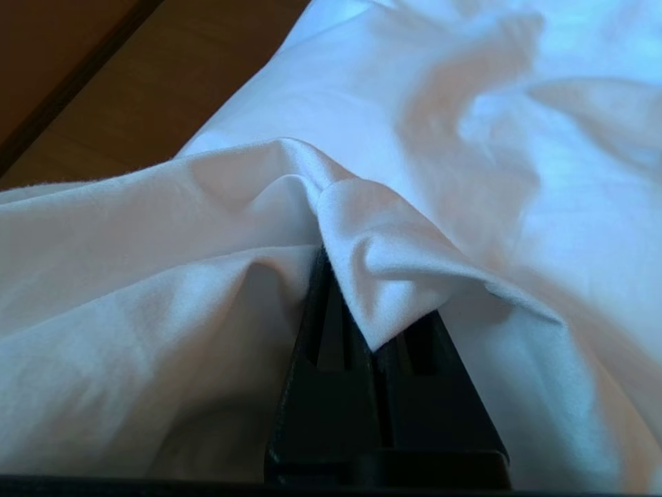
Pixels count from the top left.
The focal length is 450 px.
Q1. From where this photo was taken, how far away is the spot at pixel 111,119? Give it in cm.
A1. approx. 92.9cm

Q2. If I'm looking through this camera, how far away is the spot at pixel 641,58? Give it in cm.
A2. approx. 20.8cm

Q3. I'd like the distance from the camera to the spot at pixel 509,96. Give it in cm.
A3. approx. 19.8cm

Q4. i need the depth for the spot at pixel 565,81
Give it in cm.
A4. approx. 20.0cm

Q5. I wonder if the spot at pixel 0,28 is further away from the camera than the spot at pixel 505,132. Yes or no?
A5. yes

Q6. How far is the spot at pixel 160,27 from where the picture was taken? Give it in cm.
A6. approx. 100.5cm

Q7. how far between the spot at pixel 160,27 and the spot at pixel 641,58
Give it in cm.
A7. approx. 104.1cm

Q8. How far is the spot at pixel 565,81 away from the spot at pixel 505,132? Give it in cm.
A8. approx. 4.0cm

